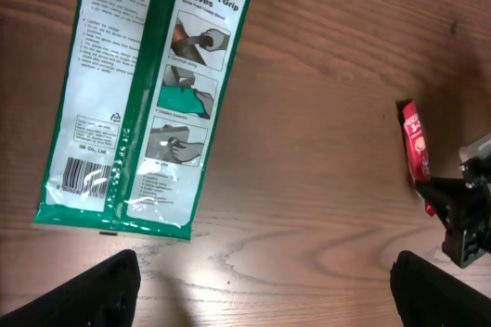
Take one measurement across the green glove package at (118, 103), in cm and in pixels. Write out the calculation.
Physical span ~ 13.3 cm
Edges: (62, 92), (216, 123)
Span in the image = sqrt((216 - 62)**2 + (123 - 92)**2) = 157 px
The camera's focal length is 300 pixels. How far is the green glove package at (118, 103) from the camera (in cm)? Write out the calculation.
Depth = focal length * physical span / span in the image = 300 * 13.3 / 157 = 25.4 cm
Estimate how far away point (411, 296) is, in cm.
8.4
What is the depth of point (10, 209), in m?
0.268
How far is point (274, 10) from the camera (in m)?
0.302
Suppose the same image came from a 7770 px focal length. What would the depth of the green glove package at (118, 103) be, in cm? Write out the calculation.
Depth = focal length * physical span / span in the image = 7770 * 13.3 / 157 = 658.2 cm
